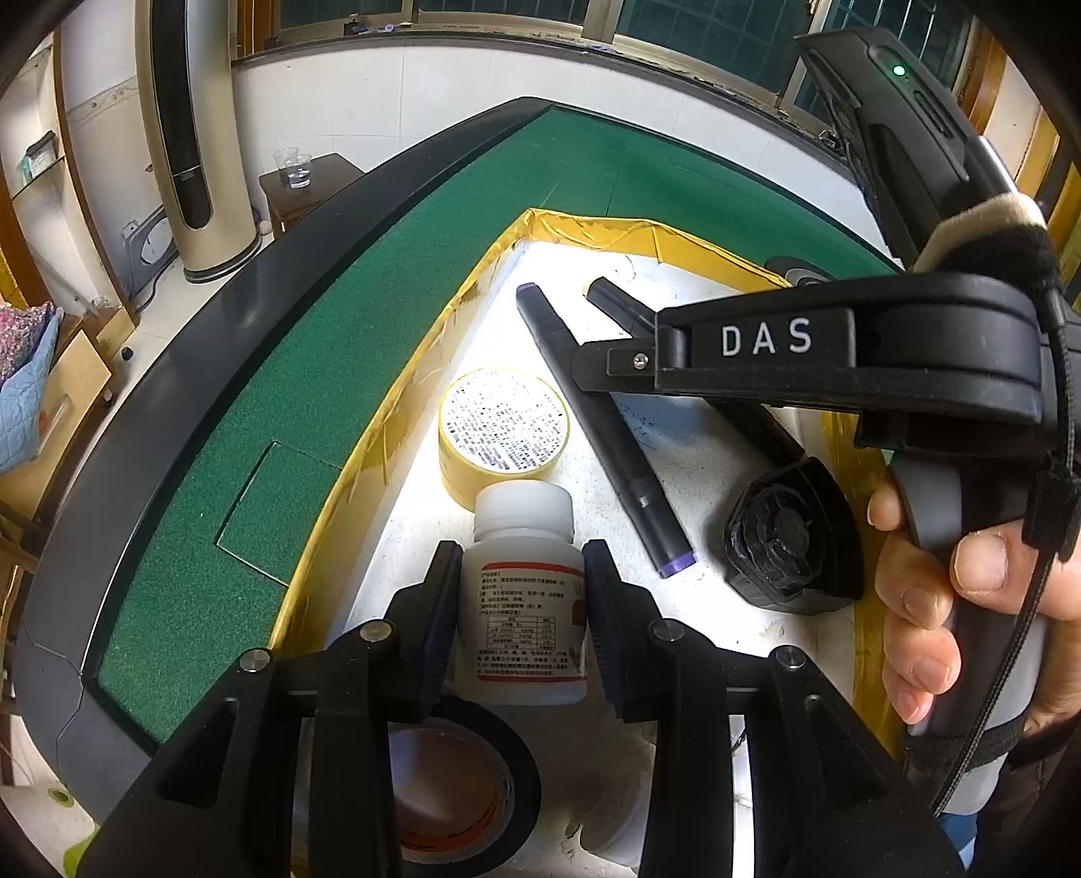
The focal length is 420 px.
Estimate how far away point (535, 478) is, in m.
0.119
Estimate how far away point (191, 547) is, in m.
0.114
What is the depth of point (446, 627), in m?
0.090
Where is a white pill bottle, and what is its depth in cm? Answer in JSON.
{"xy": [521, 595], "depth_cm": 9.5}
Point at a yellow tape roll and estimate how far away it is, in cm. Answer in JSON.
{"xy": [504, 426], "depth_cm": 12.2}
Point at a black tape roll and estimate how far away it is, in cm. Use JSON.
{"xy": [473, 797], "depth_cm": 8.3}
